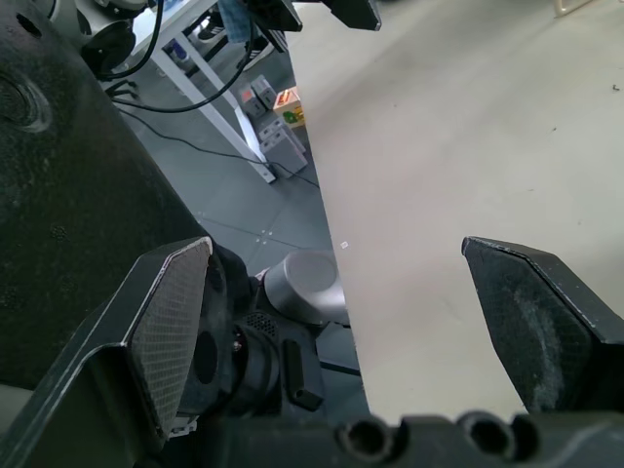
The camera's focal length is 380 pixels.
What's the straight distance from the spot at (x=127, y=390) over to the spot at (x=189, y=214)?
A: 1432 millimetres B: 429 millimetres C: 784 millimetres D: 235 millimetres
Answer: D
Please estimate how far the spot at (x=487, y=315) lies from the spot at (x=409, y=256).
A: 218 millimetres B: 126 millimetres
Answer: B
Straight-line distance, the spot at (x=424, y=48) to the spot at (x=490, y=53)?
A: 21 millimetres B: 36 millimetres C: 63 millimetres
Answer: C
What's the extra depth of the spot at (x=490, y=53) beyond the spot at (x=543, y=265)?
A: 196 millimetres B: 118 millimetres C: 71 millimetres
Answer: A
